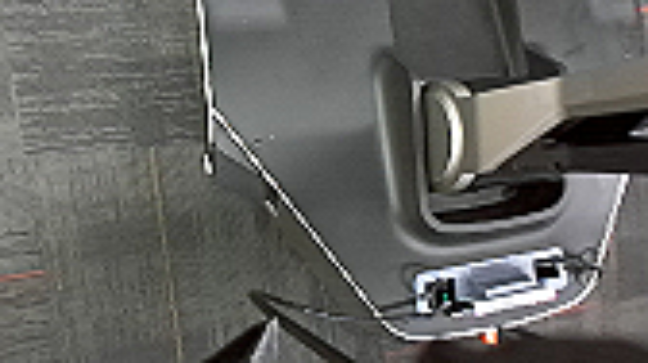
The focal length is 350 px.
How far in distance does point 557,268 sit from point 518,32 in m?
0.33

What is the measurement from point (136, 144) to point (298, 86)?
1.239 ft

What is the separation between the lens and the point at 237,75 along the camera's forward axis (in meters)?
0.38

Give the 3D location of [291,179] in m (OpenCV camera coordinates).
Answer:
(-0.032, -0.013, 0.395)

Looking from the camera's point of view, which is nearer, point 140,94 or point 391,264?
point 391,264

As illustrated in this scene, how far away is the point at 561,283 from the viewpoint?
18.27 inches

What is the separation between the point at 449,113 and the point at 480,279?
22.1 cm

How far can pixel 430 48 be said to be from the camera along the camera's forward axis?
0.47m

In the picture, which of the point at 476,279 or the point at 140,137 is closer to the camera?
the point at 476,279

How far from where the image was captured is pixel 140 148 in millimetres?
621

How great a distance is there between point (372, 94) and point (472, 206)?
0.706ft

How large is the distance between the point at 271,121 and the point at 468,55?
0.978ft

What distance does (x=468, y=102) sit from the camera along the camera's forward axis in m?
0.33

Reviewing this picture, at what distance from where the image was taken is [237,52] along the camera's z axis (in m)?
0.38

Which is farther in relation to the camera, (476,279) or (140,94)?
(140,94)

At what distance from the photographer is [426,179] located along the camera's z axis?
39.8 centimetres

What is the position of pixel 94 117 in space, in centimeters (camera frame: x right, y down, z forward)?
(-39.1, -12.7, 59.8)

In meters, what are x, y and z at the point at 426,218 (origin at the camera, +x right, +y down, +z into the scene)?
(0.122, 0.031, 0.396)

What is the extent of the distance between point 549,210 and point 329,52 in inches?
13.24

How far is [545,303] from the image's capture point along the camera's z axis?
0.46 m

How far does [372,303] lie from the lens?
1.341 ft
